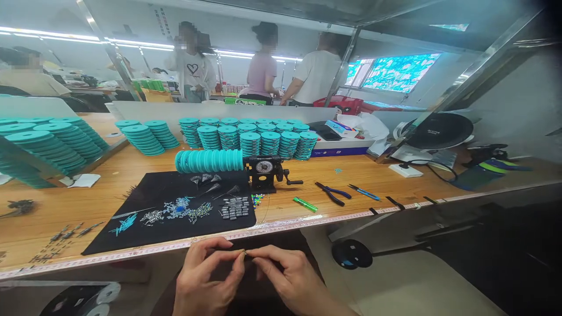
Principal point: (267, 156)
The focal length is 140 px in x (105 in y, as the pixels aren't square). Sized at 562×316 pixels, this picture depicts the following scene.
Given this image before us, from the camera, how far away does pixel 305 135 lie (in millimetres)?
595

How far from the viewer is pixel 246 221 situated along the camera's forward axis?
0.368m

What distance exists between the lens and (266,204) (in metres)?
0.421

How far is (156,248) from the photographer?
0.303 m

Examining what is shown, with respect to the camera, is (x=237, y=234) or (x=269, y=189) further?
(x=269, y=189)

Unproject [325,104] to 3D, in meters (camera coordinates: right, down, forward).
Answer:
(0.442, -0.521, 1.048)

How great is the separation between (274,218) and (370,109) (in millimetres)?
1464

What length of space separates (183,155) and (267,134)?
32.7cm

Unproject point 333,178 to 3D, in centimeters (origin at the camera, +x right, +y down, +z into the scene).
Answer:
(26.4, 12.3, 55.3)

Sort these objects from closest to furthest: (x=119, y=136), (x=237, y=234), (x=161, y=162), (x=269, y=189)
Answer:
(x=237, y=234)
(x=269, y=189)
(x=161, y=162)
(x=119, y=136)

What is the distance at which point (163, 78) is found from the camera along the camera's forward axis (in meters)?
2.018

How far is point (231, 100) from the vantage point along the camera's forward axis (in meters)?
1.134

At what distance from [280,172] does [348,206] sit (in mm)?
264

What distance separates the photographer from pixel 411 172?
0.627m

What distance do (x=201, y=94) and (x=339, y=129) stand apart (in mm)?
1770

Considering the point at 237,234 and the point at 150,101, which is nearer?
the point at 237,234

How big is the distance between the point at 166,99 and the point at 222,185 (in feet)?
2.588

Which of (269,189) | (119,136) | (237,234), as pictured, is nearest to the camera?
(237,234)

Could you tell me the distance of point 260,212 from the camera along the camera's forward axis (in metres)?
0.397

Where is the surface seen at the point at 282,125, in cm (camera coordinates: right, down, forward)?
(6.8, -18.5, 63.3)

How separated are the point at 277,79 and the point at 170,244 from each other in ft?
11.671

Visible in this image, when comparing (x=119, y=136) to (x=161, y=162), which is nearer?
(x=161, y=162)

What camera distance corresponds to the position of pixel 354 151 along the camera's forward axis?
74.5 cm
